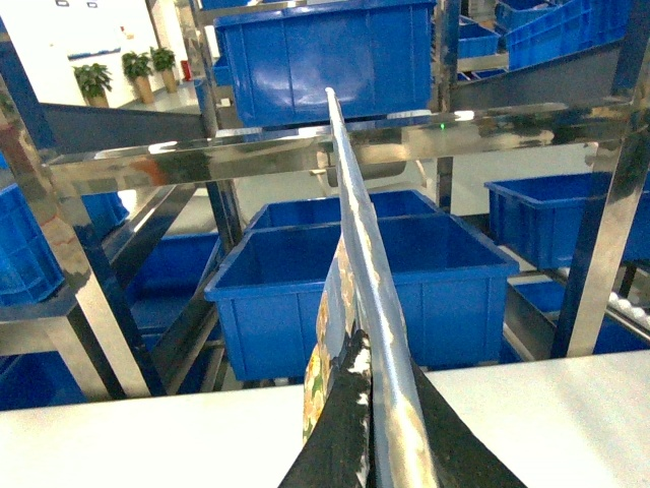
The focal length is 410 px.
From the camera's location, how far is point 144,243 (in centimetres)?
78.0

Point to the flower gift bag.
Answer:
[361,255]

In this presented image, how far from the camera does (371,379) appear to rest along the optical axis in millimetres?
78

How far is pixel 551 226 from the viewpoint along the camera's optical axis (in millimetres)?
962

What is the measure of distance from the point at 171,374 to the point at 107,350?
0.654ft

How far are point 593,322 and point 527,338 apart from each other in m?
0.185

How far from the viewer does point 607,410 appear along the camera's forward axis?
1.667 ft

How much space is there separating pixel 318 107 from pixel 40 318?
0.520 m

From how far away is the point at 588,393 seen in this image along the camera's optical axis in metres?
0.531

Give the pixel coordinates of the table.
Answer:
(153,438)

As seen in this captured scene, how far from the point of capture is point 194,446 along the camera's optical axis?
528mm

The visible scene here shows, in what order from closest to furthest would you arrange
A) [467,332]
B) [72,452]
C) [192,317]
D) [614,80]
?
[614,80] < [72,452] < [467,332] < [192,317]

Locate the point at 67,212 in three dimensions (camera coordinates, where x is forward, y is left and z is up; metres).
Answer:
(0.468, 0.308, 0.047)

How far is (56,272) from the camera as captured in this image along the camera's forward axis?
2.119 ft

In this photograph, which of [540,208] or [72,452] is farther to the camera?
[540,208]

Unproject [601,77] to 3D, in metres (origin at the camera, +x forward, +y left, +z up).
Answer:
(0.479, -0.312, 0.208)

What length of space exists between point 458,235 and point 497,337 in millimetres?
251

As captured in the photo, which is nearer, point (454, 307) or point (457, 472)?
point (457, 472)

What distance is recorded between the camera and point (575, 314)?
556 millimetres
